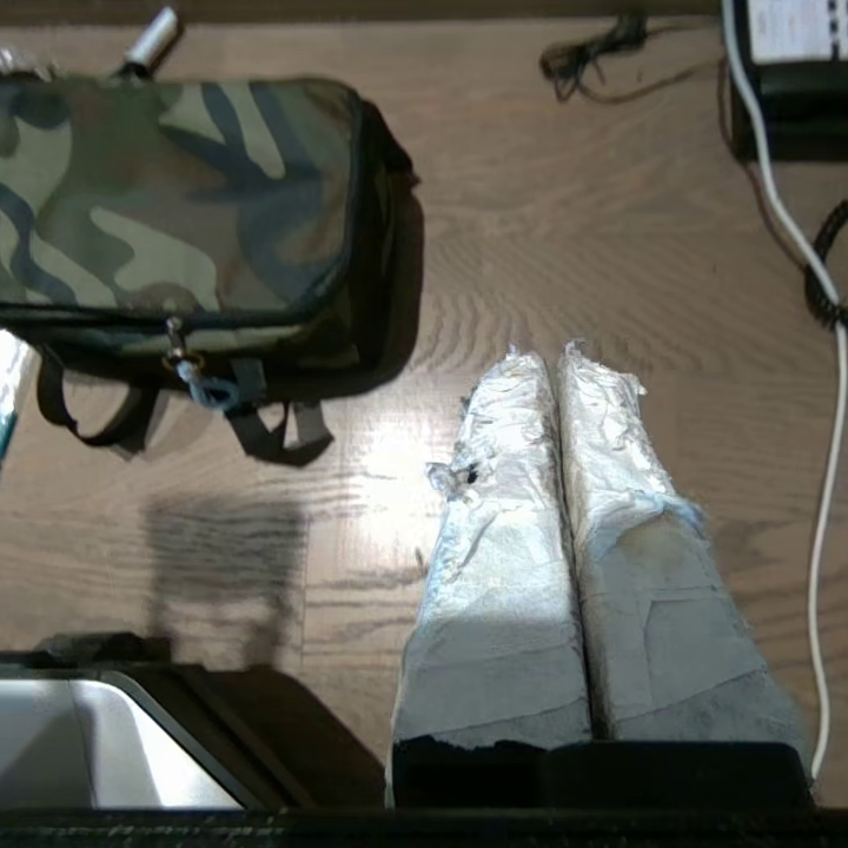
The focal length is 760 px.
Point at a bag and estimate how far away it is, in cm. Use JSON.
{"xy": [161, 213], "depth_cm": 55.6}
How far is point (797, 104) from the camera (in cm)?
66.4
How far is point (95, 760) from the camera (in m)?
0.408
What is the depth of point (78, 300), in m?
0.548
